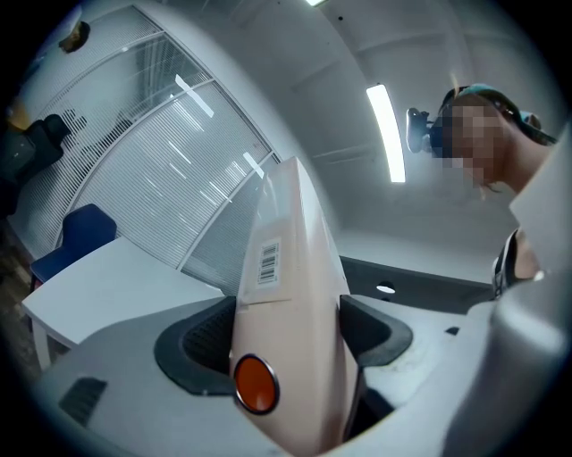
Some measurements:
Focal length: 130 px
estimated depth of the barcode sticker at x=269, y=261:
0.11 m
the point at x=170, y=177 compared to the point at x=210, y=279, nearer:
the point at x=170, y=177
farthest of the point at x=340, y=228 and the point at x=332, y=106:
the point at x=340, y=228
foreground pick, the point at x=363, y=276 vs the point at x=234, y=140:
the point at x=234, y=140
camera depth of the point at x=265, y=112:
1.30 m
